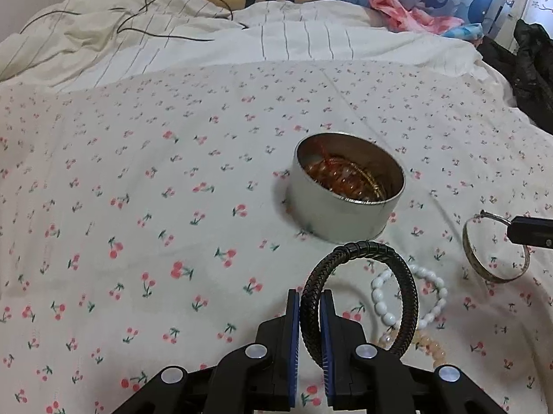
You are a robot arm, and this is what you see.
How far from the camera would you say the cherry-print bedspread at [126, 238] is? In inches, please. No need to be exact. Approximately 7in.
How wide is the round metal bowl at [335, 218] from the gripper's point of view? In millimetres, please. Approximately 86mm.
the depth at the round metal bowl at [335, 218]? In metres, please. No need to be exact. Approximately 0.20m.
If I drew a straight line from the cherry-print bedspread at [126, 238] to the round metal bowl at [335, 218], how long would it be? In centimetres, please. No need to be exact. Approximately 17cm.
